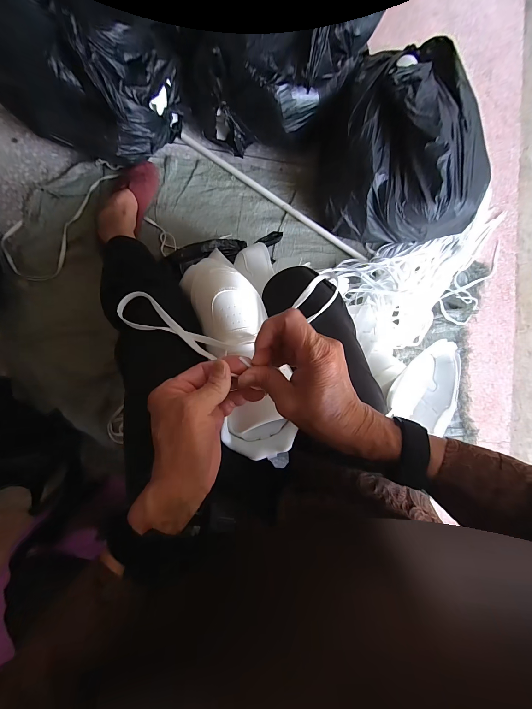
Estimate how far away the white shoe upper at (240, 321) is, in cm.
38.7
